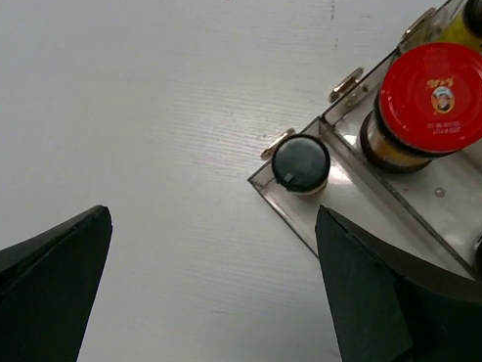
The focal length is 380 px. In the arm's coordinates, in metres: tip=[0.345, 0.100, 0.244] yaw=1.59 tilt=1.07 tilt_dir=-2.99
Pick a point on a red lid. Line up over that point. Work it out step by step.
Red lid: pixel (440, 98)
Where the gripper would land: (280, 230)
Offset right in the picture ~ 0.109 m
Offset up in the picture ~ 0.072 m
Picture right, in the arm's axes = (cos(yaw), sin(yaw)) = (cos(1.59), sin(1.59)) = (-0.019, 1.000)
Picture up, in the arm's axes = (-sin(yaw), cos(yaw)) = (-1.000, -0.019)
Move = offset right * picture right + offset up * picture up = 0.109 * (-0.019, 1.000) + 0.072 * (-1.000, -0.019) = (-0.074, 0.108) m
Goal = tip + move = (0.345, 0.100) + (-0.074, 0.108) = (0.271, 0.208) m
Distance to move = sqrt((-0.074)**2 + 0.108**2) = 0.131 m
Lined up before moving (within 0.02 m)? 0.131 >= 0.02, so no
